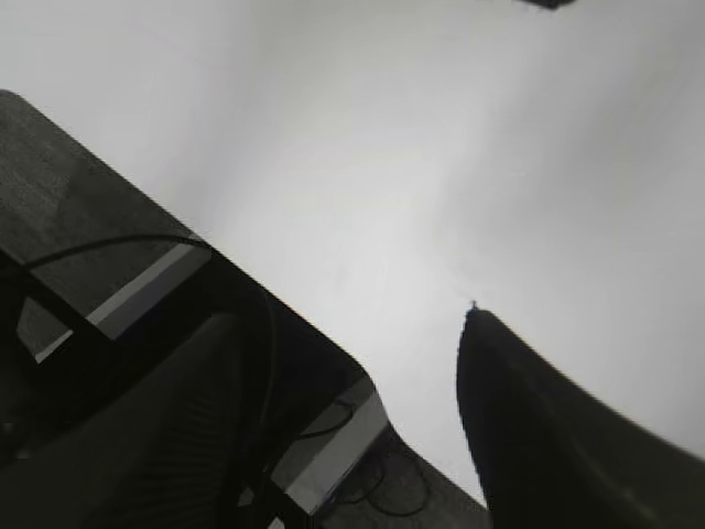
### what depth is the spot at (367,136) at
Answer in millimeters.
310mm

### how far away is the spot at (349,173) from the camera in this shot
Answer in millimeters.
317mm

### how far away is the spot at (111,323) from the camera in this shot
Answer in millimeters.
704mm

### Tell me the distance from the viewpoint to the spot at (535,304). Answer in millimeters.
293mm

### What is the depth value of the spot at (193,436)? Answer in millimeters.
90mm

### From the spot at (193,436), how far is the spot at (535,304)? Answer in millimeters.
239mm

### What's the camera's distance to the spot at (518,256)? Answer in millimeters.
292mm

